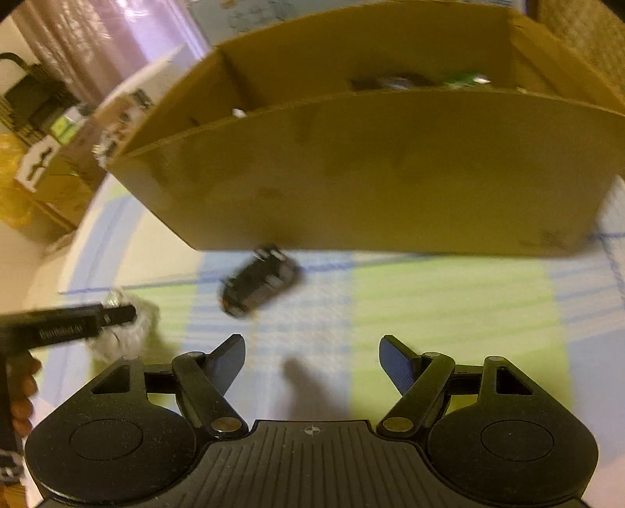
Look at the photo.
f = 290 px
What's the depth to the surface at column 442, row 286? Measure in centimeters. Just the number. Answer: 18.5
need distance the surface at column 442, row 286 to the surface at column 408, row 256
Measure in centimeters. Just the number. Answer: 3.4
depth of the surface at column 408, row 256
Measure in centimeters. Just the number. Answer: 20.4
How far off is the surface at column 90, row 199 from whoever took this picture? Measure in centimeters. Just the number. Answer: 89.8
